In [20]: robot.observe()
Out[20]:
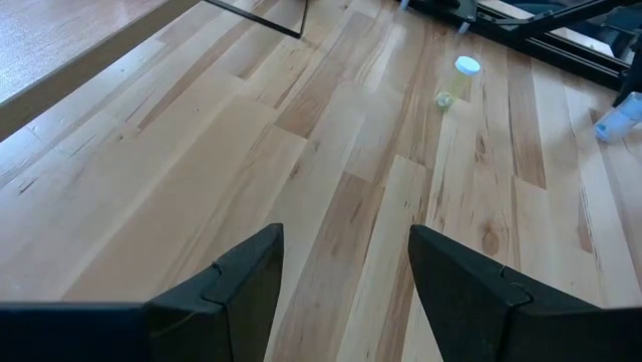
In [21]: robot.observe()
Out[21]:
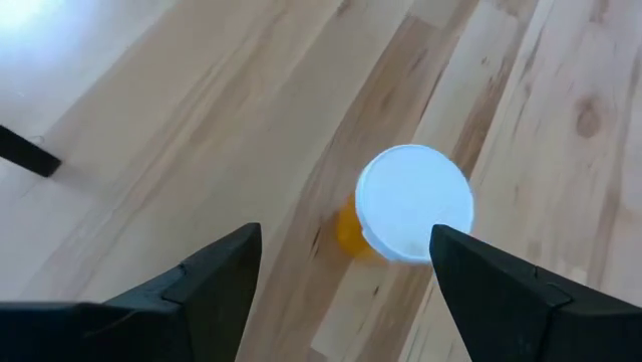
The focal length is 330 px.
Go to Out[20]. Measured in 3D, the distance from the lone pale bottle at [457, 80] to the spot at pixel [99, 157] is 365 millimeters.
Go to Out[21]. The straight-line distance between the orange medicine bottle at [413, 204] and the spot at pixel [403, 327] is 91 millimeters.
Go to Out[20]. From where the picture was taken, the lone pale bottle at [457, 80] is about 369 millimeters away.
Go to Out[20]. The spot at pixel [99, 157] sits 263 millimeters from the camera.
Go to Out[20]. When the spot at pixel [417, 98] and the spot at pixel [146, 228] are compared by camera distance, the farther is the spot at pixel [417, 98].
